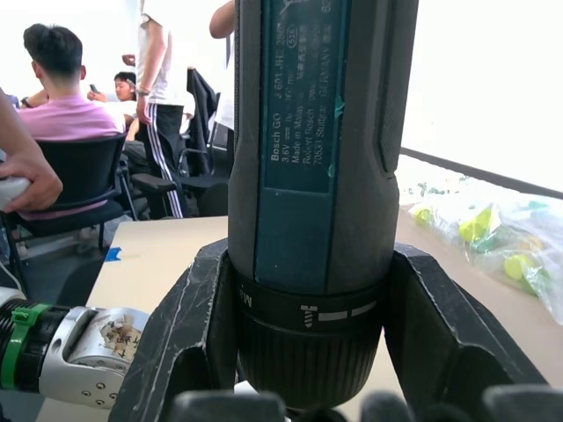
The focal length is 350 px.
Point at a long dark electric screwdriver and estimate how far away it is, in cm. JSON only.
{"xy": [321, 100], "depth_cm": 6.0}
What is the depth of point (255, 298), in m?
0.073
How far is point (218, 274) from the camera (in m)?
0.070
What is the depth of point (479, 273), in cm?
45.6
